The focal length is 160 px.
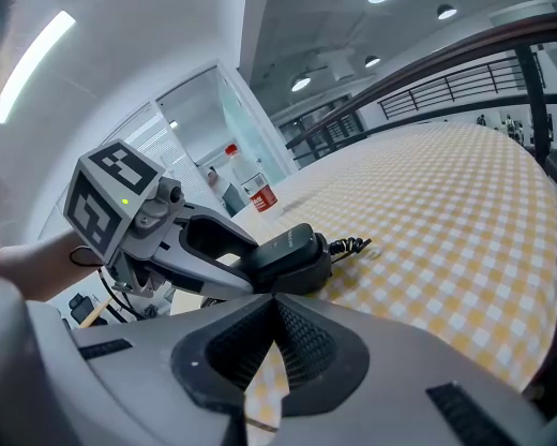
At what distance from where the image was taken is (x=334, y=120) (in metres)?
1.031

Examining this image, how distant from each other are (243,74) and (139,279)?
2.535m

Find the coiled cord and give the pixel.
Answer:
[351, 244]

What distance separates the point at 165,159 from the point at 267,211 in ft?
6.037

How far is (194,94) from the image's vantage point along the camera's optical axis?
5.378 feet

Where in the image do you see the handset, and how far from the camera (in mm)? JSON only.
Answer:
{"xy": [285, 247], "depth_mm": 156}

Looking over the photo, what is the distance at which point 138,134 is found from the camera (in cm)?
137.4

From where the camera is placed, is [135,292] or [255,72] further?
[255,72]

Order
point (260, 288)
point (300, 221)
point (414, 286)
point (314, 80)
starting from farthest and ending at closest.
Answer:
point (314, 80), point (300, 221), point (260, 288), point (414, 286)

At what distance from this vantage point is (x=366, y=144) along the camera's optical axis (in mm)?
580

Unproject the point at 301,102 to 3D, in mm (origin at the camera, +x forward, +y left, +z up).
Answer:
(3969, -687, 3492)

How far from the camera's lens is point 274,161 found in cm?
193.9

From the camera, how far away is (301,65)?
3327 mm

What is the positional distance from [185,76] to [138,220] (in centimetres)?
233.0

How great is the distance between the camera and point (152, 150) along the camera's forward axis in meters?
1.477

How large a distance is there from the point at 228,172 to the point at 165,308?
10.858ft

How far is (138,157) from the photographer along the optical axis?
119 mm

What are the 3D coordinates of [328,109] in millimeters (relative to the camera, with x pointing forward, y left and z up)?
(4866, -1799, 4006)
